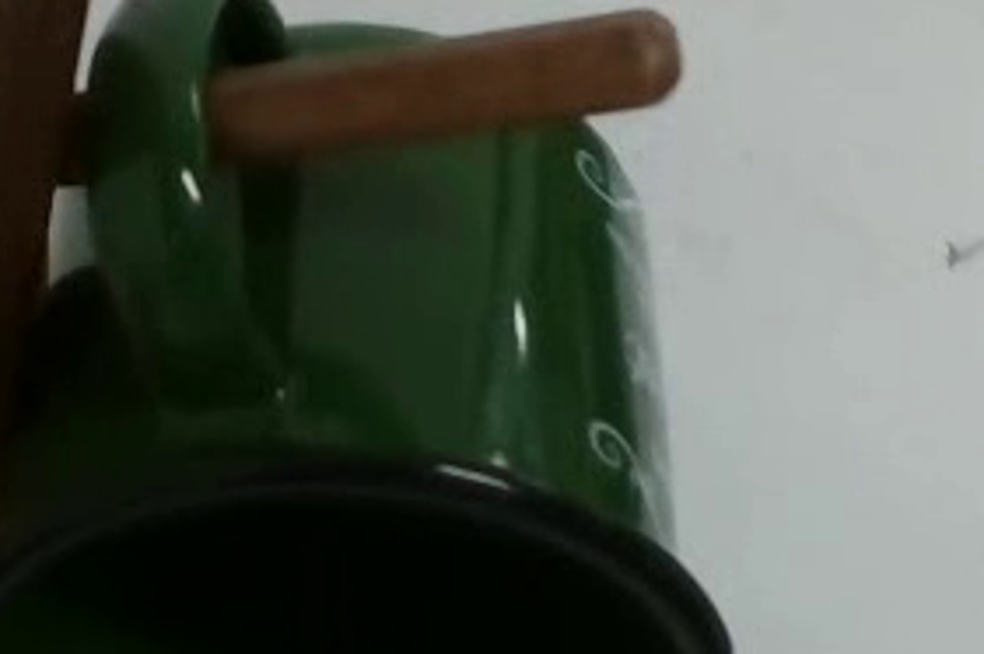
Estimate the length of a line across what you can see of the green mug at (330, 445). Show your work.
Real size: about 7.4 cm
Edge pixels: (26, 367), (670, 533)
Size in pixels = sqrt((670 - 26)^2 + (533 - 367)^2) = 665 px
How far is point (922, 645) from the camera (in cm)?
37.6
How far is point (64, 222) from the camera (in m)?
0.231
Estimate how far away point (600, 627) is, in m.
0.245
